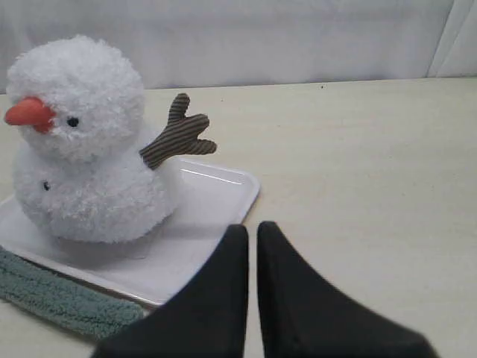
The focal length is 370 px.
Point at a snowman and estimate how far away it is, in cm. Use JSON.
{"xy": [83, 142], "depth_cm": 27.2}
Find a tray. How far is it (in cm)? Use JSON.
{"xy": [217, 194], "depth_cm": 42.8}
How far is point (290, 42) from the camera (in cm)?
65.7
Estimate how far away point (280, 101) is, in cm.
62.9
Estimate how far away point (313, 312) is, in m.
0.065
